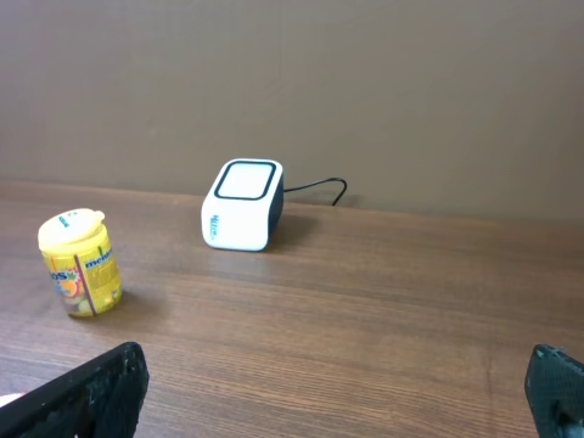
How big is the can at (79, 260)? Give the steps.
Physical size ~ 10.4 cm
Endpoints: (67, 212), (93, 314)
Size in the image = sqrt((93 - 67)**2 + (314 - 212)**2) = 105 px
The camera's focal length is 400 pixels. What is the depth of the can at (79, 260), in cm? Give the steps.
Depth = focal length * physical size / size in the image = 400 * 10.4 / 105 = 39.6 cm
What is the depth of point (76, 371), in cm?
7.5
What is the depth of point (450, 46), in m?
0.54
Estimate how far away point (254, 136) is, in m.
0.65
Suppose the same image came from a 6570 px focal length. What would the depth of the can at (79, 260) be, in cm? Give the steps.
Depth = focal length * physical size / size in the image = 6570 * 10.4 / 105 = 650.7 cm
